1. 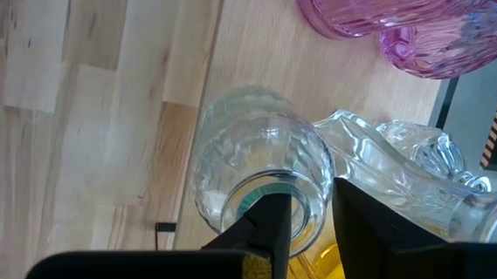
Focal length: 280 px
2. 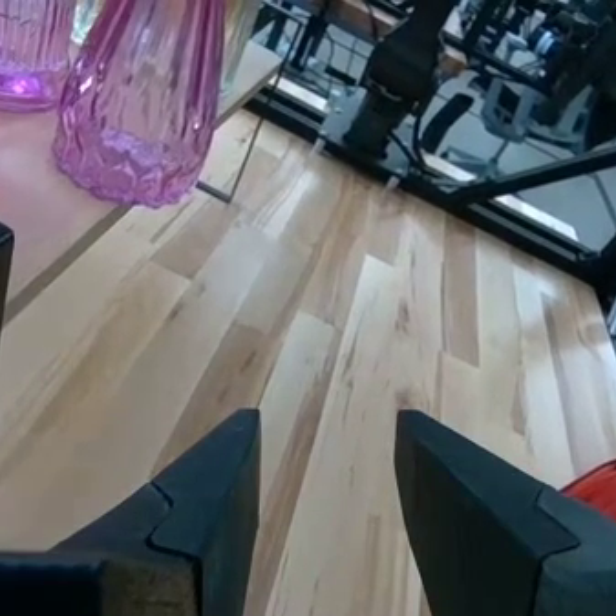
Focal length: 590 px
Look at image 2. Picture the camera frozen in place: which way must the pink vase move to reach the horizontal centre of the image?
right
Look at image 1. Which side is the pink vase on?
right
